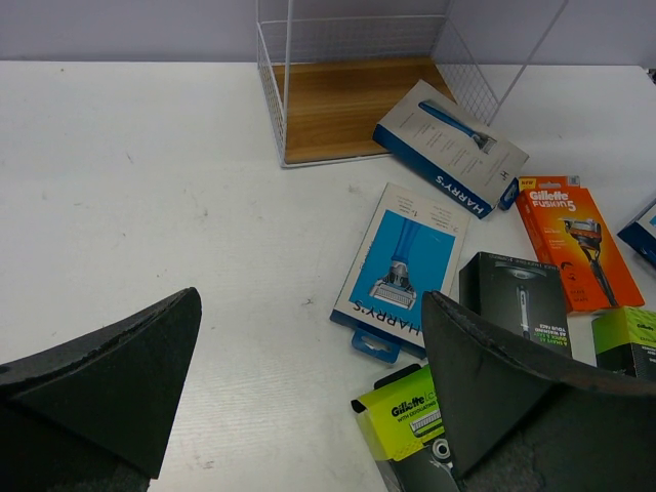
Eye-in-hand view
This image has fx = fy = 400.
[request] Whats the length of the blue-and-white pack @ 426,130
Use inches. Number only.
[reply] 8.1
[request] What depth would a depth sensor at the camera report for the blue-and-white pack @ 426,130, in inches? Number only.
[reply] 21.3
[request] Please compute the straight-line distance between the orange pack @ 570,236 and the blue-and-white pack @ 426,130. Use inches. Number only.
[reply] 9.1
